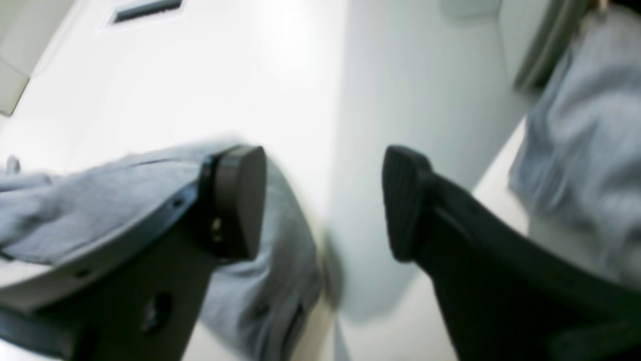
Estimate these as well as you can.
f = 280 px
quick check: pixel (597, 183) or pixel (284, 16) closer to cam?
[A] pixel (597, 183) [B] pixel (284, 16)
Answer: A
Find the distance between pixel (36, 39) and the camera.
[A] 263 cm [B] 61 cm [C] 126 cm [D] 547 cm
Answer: B
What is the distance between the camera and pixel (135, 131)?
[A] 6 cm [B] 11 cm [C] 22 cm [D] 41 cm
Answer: D
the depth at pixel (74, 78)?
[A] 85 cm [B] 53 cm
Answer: B
